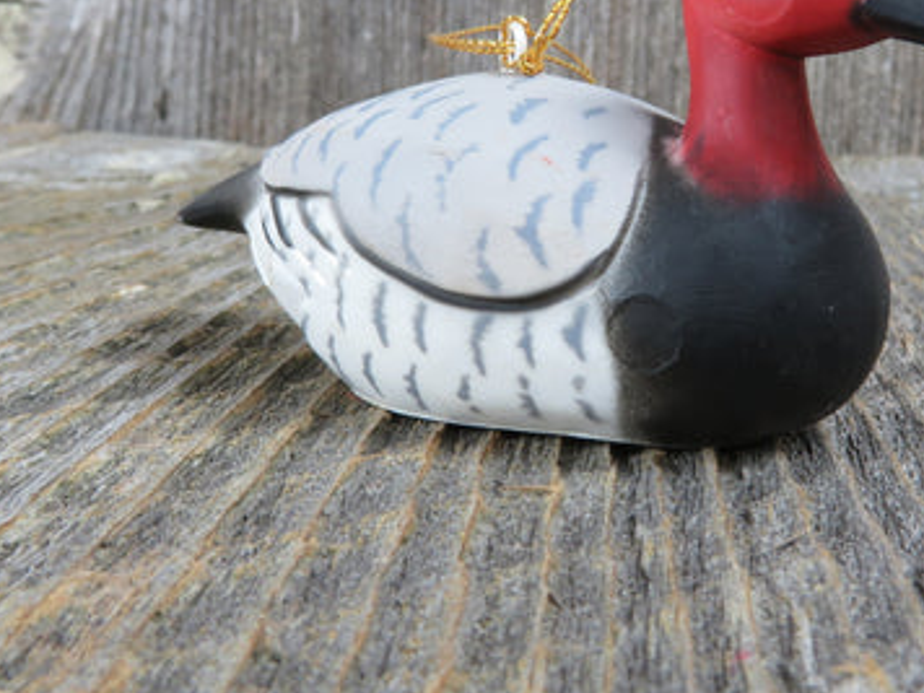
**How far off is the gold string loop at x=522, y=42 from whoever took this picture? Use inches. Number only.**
7.7

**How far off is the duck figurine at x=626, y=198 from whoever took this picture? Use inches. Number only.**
6.5

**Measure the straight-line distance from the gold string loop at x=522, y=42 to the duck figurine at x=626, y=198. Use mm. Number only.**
35

